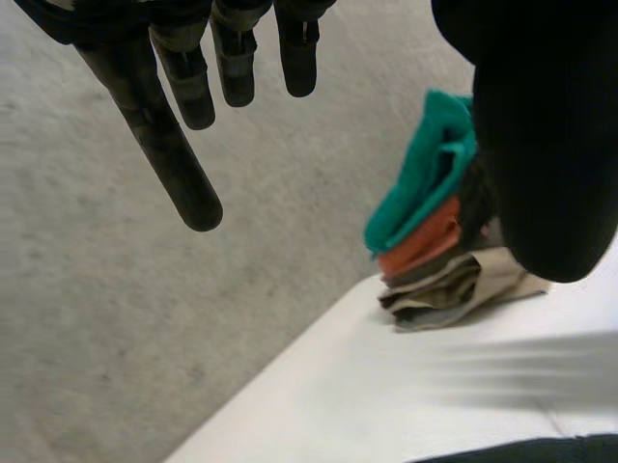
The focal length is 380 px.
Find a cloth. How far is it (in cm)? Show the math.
Pixel: (440, 151)
Opposite edges: (394, 246), (462, 97)
Size in the image = √((462 − 394)² + (246 − 97)²) = 164 px
True size ≈ 19.0 cm
Distance = focal length × true size / size in the image = 380 × 19.0 / 164 = 44.0 cm
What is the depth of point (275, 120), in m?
0.90
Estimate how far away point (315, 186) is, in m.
0.91
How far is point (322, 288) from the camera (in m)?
0.83
